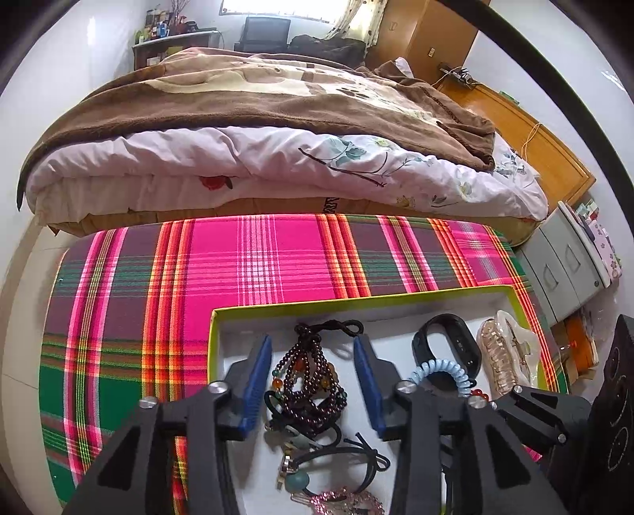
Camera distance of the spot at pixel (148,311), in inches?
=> From where the picture was taken, the spot at pixel (148,311) is about 5.6 inches away.
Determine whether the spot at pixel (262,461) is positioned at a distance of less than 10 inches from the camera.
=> Yes.
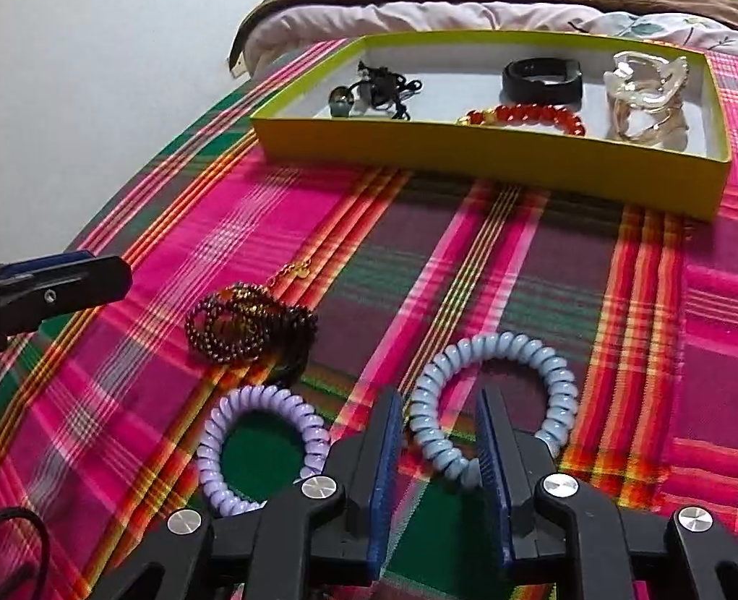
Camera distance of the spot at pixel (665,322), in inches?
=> From where the picture was taken, the spot at pixel (665,322) is about 5.4 inches away.
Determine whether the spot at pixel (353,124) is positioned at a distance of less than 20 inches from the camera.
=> Yes.
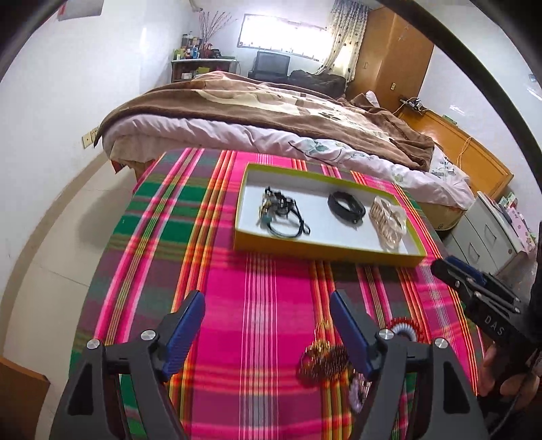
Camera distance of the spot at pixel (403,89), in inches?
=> From where the picture was taken, the spot at pixel (403,89) is about 56.2 inches away.
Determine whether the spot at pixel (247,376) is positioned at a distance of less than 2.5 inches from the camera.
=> No.
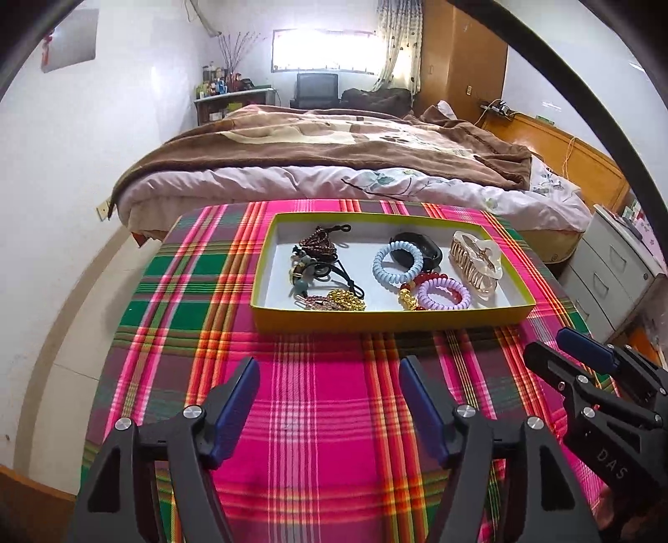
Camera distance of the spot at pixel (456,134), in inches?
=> From where the picture was taken, the spot at pixel (456,134) is about 51.6 inches away.
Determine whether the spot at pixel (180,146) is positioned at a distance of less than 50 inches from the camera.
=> Yes.
